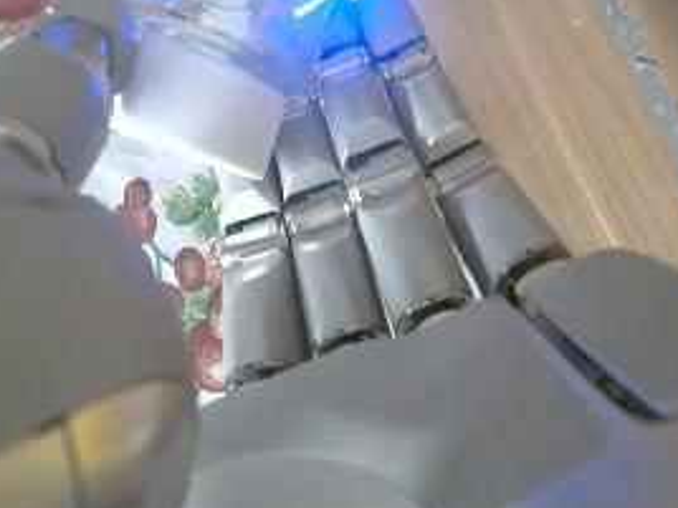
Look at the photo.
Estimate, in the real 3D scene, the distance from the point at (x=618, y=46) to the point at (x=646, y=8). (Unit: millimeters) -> 26 mm
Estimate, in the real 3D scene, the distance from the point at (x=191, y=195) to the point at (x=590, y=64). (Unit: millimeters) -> 338 mm
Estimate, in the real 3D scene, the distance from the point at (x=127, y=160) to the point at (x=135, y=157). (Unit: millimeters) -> 7 mm
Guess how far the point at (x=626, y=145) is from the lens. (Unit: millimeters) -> 286 mm
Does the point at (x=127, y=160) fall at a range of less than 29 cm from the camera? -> no
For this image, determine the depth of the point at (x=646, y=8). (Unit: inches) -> 9.2 in
